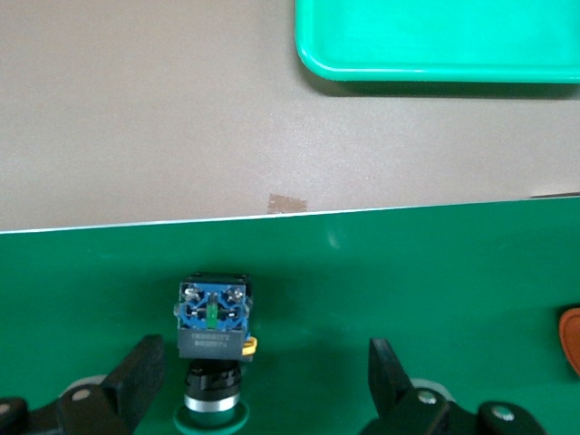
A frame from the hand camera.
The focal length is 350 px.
**How much lateral travel brings the tool tip in line with the green tray near [517, 41]? Round it.**
18 centimeters to the right

**30 centimeters forward along the gripper axis — would that still leave it short of the green tray near [517, 41]? (yes/no)**
no

